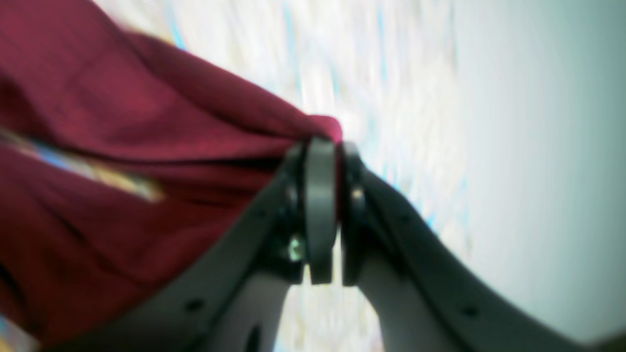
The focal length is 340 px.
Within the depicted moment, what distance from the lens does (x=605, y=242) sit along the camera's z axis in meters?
0.38

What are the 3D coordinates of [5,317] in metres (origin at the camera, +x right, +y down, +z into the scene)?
(-0.153, 0.070, 0.171)

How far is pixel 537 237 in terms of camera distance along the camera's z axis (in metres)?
0.34

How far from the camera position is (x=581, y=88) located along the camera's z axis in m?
0.40

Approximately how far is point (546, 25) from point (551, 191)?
192 millimetres

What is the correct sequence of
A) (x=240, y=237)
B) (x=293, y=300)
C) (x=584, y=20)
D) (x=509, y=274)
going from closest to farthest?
(x=240, y=237) < (x=293, y=300) < (x=509, y=274) < (x=584, y=20)

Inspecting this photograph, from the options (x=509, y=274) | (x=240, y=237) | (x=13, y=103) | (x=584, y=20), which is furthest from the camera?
(x=584, y=20)

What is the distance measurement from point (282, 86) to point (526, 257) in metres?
0.29

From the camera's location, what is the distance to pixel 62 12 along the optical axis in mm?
189

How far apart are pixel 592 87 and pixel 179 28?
0.47 meters

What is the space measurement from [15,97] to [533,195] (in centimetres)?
41.8

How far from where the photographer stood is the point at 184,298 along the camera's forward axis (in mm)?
59

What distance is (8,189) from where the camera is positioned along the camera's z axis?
17.7 cm

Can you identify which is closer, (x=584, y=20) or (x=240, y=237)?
(x=240, y=237)

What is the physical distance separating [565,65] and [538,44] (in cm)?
5.2

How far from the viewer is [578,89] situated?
394mm

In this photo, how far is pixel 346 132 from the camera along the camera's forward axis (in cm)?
26.7

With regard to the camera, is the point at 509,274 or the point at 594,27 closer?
the point at 509,274

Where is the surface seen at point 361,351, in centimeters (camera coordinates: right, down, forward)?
(3.6, 13.2, 24.9)

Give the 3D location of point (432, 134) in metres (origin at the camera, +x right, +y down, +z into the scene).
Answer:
(0.106, -0.037, 0.298)

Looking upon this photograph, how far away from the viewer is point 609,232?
38.7 centimetres

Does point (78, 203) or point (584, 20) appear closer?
point (78, 203)

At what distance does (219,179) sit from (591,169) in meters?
0.43
